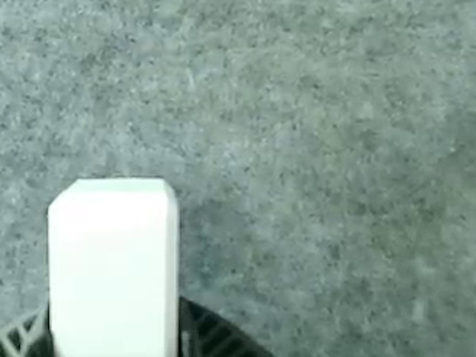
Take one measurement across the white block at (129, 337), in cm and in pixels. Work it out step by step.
Actual span ≈ 2.2 cm
Opposite edges: (52, 337), (176, 337)
Span in pixels = 176 − 52 = 124 px
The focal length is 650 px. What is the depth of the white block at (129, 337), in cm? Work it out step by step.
Depth = focal length × actual span / span in pixels = 650 × 2.2 / 124 = 11.5 cm
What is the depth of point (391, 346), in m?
0.166
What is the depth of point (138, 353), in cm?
11.4
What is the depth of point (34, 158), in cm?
18.3
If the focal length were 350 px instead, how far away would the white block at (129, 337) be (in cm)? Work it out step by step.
Depth = focal length × actual span / span in pixels = 350 × 2.2 / 124 = 6.2 cm
